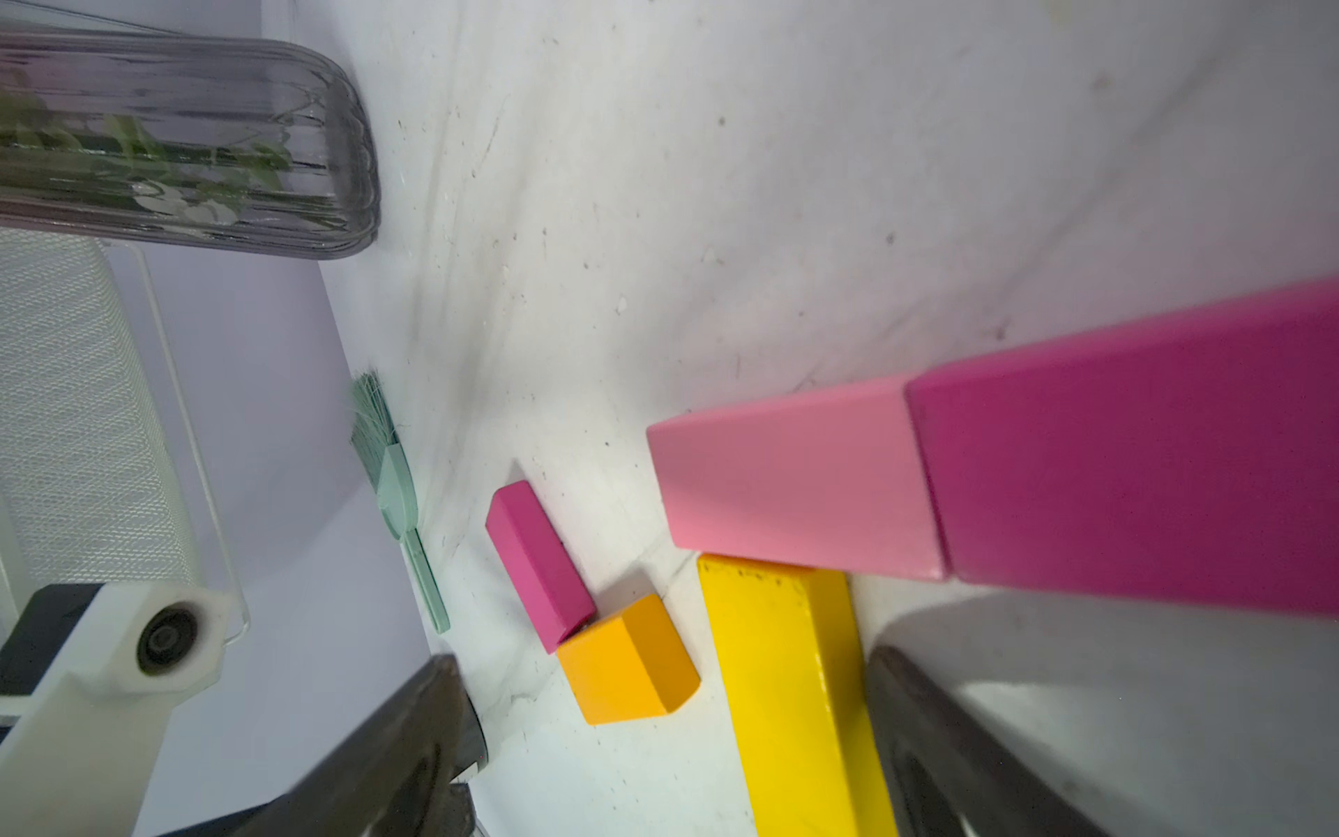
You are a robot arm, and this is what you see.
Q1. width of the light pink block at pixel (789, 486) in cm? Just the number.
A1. 2.9

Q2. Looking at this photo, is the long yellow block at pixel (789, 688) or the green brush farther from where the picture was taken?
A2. green brush

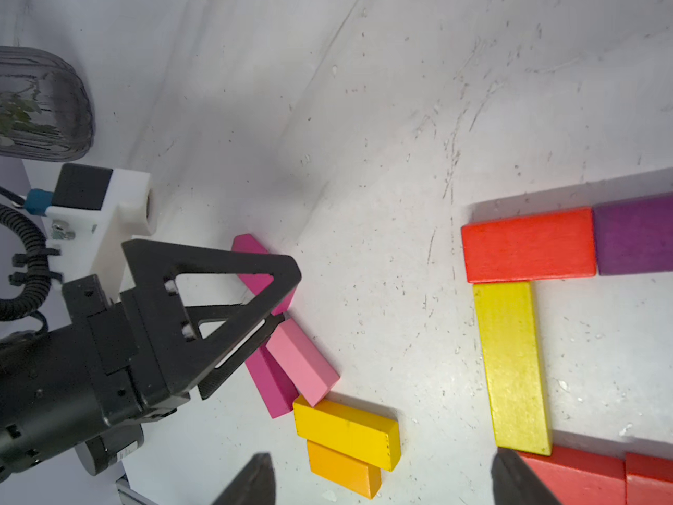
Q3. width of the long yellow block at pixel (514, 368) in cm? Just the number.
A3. 2.9

